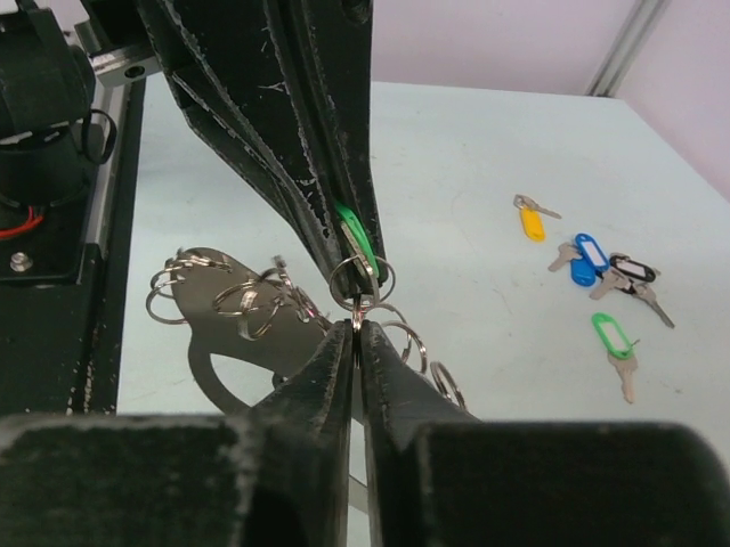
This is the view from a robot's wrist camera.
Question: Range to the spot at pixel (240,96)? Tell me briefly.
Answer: Looks like 4.0 inches.

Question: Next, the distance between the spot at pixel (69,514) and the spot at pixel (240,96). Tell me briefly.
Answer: The distance is about 3.5 inches.

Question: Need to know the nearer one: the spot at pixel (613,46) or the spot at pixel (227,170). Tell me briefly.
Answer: The spot at pixel (227,170), it seems.

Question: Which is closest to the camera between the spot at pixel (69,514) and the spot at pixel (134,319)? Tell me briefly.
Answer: Should be the spot at pixel (69,514).

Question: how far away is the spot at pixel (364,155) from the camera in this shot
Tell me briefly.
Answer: I'd say 4.8 inches.

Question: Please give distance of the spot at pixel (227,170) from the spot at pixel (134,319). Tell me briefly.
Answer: approx 7.4 inches

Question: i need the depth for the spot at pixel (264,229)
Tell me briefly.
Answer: Looks like 17.2 inches.

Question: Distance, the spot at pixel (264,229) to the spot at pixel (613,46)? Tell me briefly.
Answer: Just about 26.3 inches.

